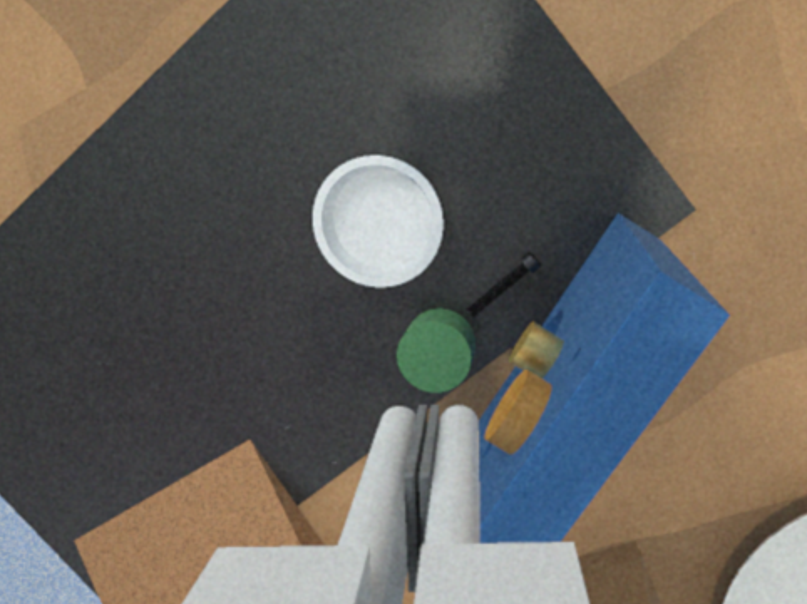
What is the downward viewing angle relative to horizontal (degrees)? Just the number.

72

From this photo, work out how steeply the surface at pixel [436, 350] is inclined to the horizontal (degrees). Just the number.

0

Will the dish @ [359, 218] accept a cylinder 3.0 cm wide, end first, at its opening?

Yes.

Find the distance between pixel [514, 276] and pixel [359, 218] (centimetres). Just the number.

7.9

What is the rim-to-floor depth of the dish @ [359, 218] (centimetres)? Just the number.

1.0

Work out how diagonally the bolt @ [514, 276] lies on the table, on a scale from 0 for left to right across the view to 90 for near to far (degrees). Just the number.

43

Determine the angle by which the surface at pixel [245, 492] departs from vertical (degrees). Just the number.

73

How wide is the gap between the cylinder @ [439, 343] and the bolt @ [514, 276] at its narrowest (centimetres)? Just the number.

0.5

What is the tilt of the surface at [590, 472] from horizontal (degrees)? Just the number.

0

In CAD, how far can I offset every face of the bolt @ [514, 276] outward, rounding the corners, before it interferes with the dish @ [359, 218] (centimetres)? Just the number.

2.9

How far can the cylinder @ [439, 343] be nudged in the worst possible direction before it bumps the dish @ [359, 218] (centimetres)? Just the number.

1.9

